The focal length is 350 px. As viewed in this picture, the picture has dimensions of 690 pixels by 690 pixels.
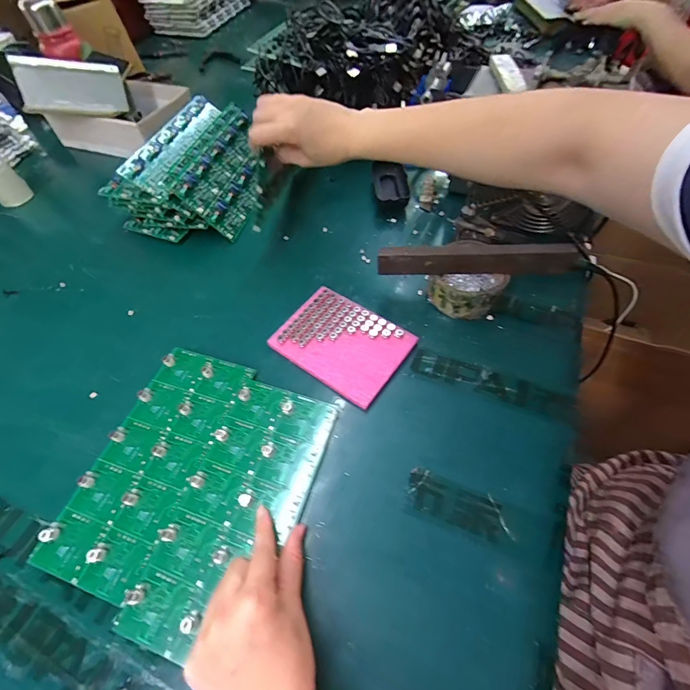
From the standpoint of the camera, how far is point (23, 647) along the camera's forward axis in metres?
0.27

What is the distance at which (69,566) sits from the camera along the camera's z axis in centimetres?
29.1

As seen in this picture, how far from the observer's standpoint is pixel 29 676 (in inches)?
10.31

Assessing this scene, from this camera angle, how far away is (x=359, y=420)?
1.172ft

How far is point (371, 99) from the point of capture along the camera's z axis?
21.69 inches

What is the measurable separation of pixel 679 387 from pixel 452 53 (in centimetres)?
76.0

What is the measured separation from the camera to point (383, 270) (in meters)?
0.40

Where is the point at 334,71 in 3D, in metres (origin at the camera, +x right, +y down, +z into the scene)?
(-0.015, -0.411, 0.520)

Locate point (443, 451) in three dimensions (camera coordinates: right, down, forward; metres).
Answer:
(0.097, 0.104, 0.338)

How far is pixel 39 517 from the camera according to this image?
1.059 ft

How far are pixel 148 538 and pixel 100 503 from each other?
0.201 ft

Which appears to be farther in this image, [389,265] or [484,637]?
[389,265]

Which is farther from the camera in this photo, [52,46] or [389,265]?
[52,46]

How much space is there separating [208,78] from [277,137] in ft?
2.43

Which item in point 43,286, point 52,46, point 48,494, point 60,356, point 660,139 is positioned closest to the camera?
point 660,139

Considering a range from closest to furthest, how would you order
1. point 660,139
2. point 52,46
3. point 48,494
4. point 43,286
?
point 660,139, point 48,494, point 43,286, point 52,46

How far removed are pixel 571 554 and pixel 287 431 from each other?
0.34m

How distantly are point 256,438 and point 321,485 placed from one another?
0.08m

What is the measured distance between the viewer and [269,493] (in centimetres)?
31.5

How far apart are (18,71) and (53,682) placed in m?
0.84

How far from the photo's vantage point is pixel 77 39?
683 millimetres

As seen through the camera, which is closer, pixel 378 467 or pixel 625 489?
pixel 378 467

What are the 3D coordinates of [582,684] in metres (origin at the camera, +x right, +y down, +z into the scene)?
(0.204, 0.291, 0.296)
